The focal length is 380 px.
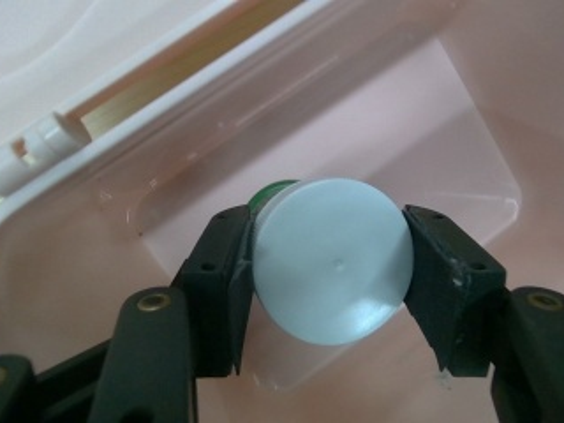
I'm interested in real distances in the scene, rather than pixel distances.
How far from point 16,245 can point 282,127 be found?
0.144 metres

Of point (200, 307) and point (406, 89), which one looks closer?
point (200, 307)

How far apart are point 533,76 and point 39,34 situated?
0.669 ft

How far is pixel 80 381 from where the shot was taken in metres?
0.064

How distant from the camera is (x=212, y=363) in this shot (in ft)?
0.248

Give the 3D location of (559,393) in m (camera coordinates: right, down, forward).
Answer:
(0.035, 0.023, 0.048)

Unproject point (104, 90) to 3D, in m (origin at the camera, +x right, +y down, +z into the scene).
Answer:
(-0.039, -0.026, 0.084)

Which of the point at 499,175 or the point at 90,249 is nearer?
the point at 90,249

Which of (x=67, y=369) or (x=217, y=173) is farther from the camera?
(x=217, y=173)

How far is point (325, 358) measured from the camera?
23.3cm

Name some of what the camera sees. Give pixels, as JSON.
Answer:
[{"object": "small bottle", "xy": [332, 259]}]

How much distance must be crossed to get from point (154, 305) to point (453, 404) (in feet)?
0.497

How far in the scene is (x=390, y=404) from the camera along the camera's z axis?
0.183m

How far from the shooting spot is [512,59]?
186 mm

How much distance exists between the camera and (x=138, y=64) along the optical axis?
84mm

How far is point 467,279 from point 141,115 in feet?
0.239

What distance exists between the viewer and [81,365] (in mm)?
64

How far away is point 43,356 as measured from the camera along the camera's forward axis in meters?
0.097
